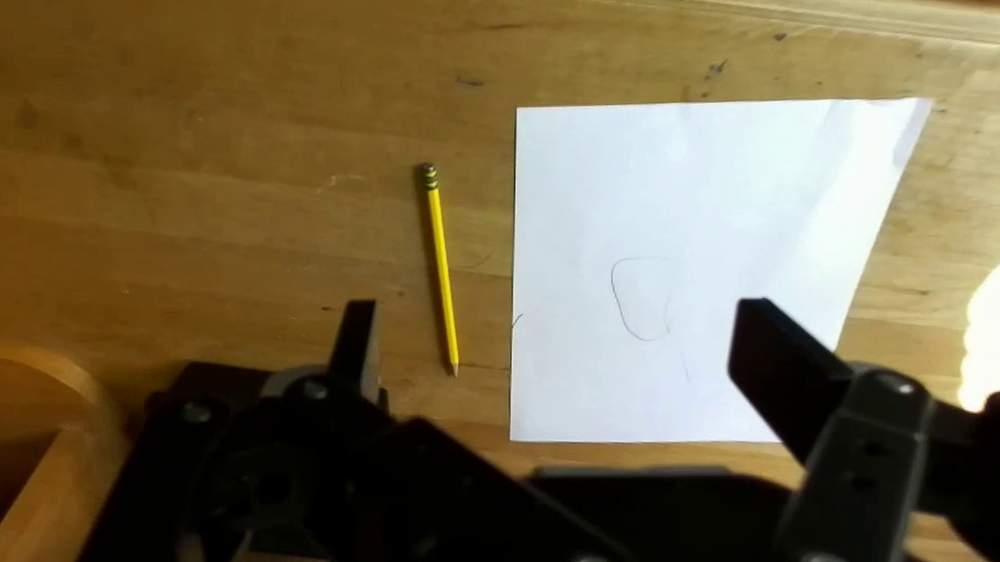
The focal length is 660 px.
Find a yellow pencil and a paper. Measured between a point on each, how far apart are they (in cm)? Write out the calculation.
Yellow pencil: at (429, 169), depth ≈ 37.8 cm
Paper: at (698, 205), depth ≈ 38.9 cm
Gap in the image plane ≈ 15.9 cm
Depth gap = 38.9 - 37.8 = 1.1 cm
Straight-line distance = √(gap in the image plane² + depth gap²) = √(15.9² + 1.1²) = 15.9 cm
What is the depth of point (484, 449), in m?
0.531
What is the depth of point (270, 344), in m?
0.471
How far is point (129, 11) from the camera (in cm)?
33.7
